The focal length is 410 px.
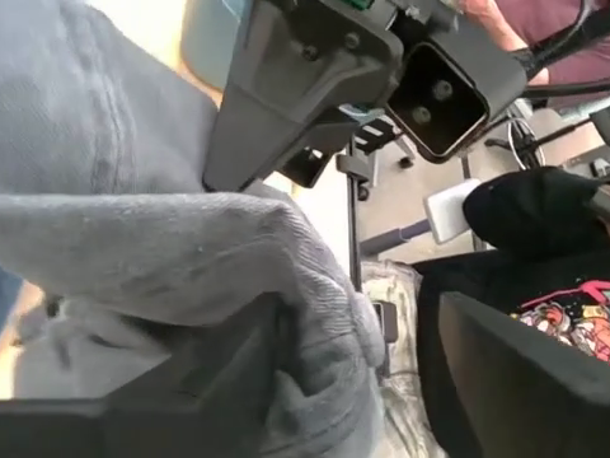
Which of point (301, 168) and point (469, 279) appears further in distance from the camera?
point (469, 279)

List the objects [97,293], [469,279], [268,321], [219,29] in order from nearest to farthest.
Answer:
[268,321]
[97,293]
[219,29]
[469,279]

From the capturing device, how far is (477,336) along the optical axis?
0.083 metres

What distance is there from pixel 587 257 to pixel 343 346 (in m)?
0.726

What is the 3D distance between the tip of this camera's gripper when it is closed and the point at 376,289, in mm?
713

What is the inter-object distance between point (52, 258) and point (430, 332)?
0.773 meters

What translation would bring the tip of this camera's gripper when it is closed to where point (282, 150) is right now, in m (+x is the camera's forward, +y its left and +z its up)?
(0.036, 0.021, 0.048)

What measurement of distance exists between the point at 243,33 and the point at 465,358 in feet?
0.408

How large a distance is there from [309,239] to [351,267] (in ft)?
1.419

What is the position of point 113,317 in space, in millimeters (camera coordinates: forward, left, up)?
(121, 56, -26)

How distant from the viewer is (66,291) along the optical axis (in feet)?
0.375

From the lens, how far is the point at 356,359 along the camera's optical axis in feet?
0.346

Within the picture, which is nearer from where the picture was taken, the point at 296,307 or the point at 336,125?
the point at 296,307

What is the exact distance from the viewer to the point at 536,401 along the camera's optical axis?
6.4cm

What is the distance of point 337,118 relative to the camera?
0.573ft

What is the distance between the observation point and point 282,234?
106 mm

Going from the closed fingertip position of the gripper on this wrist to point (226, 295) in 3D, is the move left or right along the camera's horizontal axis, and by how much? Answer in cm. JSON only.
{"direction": "left", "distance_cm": 3.5}

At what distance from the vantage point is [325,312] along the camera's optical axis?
0.105 metres

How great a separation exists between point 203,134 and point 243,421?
0.099 metres

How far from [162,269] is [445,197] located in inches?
30.00

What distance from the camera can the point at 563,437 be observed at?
2.31 inches

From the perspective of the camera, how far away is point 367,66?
5.87 inches

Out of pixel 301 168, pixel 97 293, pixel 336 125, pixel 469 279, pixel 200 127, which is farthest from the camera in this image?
pixel 469 279

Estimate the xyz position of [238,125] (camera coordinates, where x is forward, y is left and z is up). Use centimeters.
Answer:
(14.0, 2.3, 3.5)

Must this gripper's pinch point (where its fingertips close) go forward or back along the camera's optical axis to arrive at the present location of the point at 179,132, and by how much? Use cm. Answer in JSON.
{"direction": "forward", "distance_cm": 2.4}

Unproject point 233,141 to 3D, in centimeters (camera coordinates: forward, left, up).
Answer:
(13.9, 2.4, 2.9)

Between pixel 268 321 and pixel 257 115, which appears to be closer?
pixel 268 321
